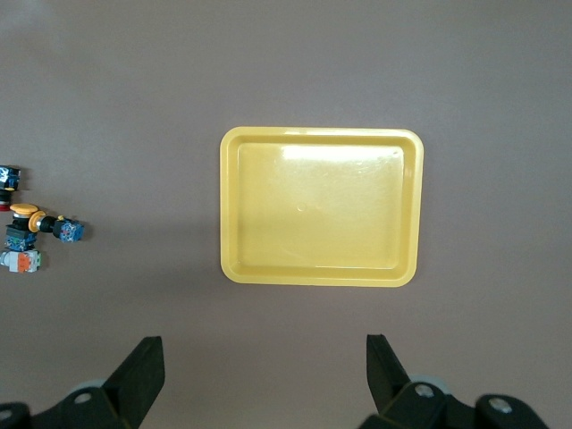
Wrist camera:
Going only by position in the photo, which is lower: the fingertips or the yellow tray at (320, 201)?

the fingertips

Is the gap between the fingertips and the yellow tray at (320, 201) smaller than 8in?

nope

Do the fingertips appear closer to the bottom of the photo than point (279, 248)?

yep

